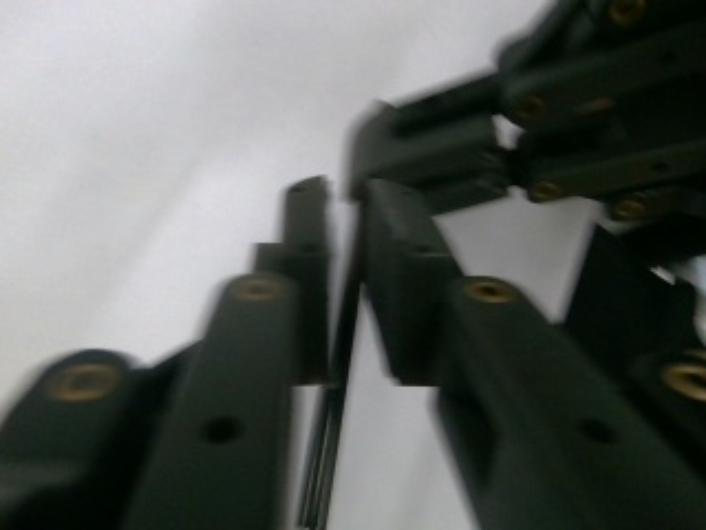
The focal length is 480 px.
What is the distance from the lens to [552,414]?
0.057m

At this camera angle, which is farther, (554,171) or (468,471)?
(554,171)

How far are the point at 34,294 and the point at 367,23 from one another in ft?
0.609

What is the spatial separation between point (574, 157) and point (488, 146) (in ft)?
0.078

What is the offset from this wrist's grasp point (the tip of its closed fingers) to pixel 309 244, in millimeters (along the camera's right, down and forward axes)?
(-5, 1, -17)

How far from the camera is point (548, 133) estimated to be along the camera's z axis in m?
0.122

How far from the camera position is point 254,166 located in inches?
7.62

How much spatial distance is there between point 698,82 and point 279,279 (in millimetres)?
106

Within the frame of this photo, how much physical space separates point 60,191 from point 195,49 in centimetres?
7.8

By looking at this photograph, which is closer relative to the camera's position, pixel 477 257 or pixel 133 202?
pixel 133 202

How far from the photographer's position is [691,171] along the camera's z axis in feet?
0.373

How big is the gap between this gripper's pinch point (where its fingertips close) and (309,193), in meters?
0.014

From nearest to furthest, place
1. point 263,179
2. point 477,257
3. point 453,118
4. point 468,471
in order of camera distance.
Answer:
point 468,471
point 453,118
point 263,179
point 477,257

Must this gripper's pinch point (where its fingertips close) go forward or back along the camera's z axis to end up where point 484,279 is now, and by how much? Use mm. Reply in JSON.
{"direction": "back", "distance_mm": 23}

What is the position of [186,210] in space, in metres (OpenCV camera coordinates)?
(-0.064, -0.021, 0.179)

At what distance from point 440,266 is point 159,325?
0.121 m

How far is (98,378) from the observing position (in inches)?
2.41

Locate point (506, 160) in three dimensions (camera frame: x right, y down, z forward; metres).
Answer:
(0.040, -0.027, 0.128)

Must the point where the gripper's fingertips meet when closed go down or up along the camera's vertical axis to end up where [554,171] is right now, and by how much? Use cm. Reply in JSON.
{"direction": "up", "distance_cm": 1.9}

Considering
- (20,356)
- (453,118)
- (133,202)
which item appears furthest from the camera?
(133,202)

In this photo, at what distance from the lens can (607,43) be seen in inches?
4.13

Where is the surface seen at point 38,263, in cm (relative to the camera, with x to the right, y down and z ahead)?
(-10.6, 0.0, 15.4)

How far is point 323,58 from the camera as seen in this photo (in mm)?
215

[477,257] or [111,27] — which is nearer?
[111,27]

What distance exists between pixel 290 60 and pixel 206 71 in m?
0.038

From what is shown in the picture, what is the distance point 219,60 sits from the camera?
0.193m

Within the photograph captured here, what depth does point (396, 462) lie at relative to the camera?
0.663 ft
